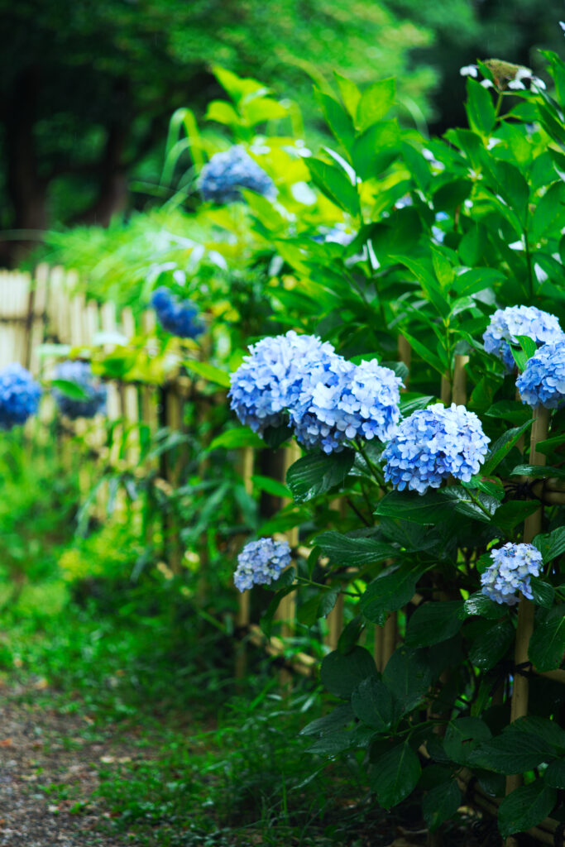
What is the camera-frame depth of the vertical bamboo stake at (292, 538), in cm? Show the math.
Opposite edges: (291, 442), (283, 637)
Real span across the line of sight ≈ 37.5 cm
Span in the image = √((291 − 283)² + (637 − 442)²) = 195 px
Focal length ≈ 2060 px
Distance from the camera = focal length × real span ÷ span in the image = 2060 × 37.5 ÷ 195 = 396.2 cm
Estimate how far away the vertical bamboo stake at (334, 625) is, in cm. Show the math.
Opposite edges: (337, 597), (335, 648)
Real span across the line of sight ≈ 9.2 cm
Span in the image = √((337 − 335)² + (648 − 597)²) = 51 px
Distance from the camera = focal length × real span ÷ span in the image = 2060 × 9.2 ÷ 51 = 371.6 cm
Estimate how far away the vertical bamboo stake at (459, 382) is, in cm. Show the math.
Opposite edges: (461, 355), (458, 404)
Real span across the line of sight ≈ 7.7 cm
Span in the image = √((461 − 458)² + (404 − 355)²) = 49 px
Distance from the camera = focal length × real span ÷ span in the image = 2060 × 7.7 ÷ 49 = 323.7 cm
